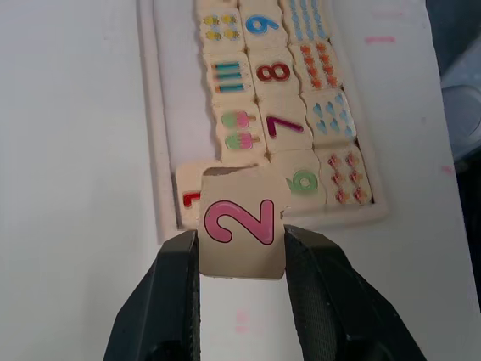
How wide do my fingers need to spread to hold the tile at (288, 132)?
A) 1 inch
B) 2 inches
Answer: A
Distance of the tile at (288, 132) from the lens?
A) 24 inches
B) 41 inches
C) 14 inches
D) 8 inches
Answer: D
